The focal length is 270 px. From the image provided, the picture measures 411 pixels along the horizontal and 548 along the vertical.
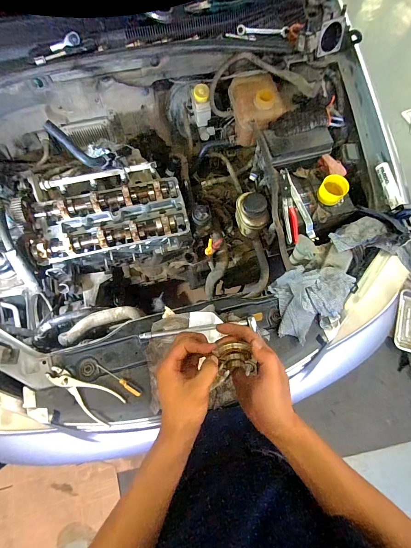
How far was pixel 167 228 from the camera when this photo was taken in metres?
0.797

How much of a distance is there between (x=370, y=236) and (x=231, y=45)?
27.32 inches

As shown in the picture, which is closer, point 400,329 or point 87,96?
point 87,96

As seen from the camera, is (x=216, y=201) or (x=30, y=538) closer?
(x=216, y=201)

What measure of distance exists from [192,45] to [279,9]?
0.279 metres

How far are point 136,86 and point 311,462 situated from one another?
1068 millimetres

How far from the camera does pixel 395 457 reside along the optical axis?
4.478ft

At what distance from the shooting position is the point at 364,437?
136.8cm

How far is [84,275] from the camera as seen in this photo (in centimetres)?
93.4

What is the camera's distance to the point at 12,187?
920 millimetres

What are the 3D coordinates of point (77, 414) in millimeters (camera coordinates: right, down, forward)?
(-309, 338, 662)

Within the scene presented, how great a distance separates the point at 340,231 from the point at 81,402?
32.02 inches

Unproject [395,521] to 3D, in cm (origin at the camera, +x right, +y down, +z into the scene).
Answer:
(22.4, 29.2, 32.5)

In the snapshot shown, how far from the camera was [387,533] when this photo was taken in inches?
12.61

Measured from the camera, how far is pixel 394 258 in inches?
28.62

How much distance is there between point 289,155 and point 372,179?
0.253 m

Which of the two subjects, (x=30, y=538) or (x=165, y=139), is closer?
(x=165, y=139)

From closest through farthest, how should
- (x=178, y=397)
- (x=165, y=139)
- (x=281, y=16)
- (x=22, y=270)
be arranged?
(x=178, y=397) < (x=22, y=270) < (x=281, y=16) < (x=165, y=139)

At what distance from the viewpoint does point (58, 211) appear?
79.0cm

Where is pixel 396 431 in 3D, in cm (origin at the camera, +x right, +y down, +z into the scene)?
(96.4, 79.9, 139.1)

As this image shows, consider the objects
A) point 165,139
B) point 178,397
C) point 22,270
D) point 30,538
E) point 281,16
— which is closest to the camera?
point 178,397

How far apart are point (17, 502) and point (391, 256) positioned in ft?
5.913

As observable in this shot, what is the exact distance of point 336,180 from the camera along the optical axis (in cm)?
76.2
